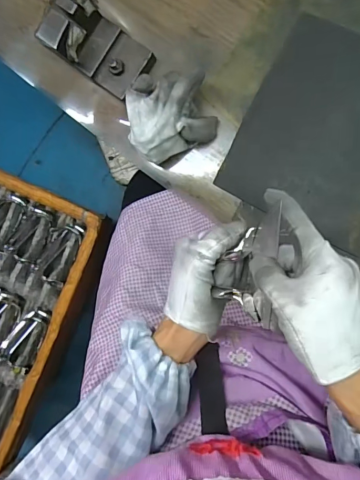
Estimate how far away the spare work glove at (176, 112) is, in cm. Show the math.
Edges: (167, 74), (166, 161)
Real size ≈ 9.1 cm
Apparent size = sqrt((167 - 166)^2 + (161 - 74)^2) = 87 px
Focal length ≈ 380 px
Depth = focal length * real size / apparent size = 380 * 9.1 / 87 = 39.7 cm
